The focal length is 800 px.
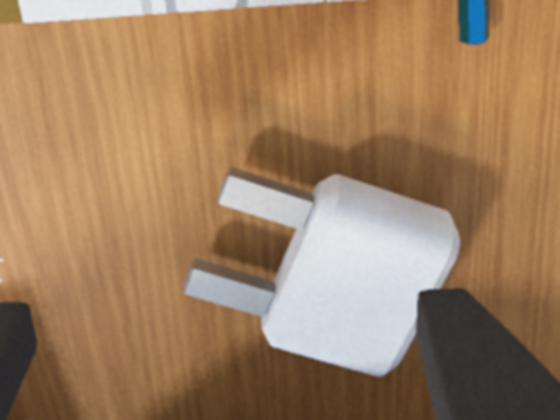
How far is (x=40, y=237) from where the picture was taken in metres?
0.167

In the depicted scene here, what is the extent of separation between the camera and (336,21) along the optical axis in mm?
145

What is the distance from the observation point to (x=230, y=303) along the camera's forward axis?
0.164 meters

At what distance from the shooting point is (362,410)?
190 millimetres

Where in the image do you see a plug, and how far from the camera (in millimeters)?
[336, 268], 153 millimeters

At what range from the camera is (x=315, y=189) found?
157mm

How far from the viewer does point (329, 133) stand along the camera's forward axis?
0.156m

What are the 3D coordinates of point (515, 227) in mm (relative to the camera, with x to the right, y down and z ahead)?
(49, 4, 166)

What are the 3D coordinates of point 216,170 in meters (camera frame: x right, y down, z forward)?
(-0.013, -0.008, 0.160)

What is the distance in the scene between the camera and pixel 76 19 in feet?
0.475

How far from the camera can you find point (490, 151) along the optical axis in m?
0.157
